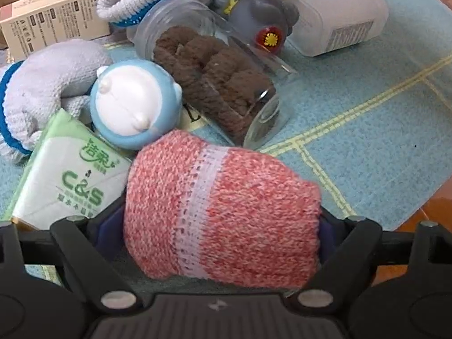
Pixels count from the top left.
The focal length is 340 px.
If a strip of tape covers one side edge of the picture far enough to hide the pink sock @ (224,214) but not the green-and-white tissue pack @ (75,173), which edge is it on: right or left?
right
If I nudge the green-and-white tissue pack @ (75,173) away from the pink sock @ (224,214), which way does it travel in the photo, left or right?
left
